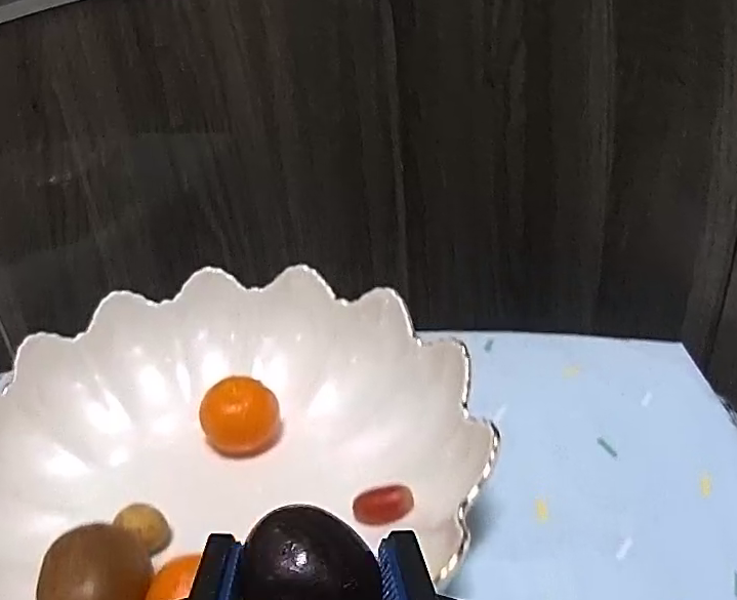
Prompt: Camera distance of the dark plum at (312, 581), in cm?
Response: About 10.1 centimetres.

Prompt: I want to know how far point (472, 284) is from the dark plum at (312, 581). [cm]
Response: Just about 57.2 centimetres.

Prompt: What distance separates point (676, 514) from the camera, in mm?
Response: The depth is 289 millimetres.

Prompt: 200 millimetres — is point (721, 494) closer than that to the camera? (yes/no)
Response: No.

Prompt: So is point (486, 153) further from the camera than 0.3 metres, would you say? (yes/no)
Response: Yes.

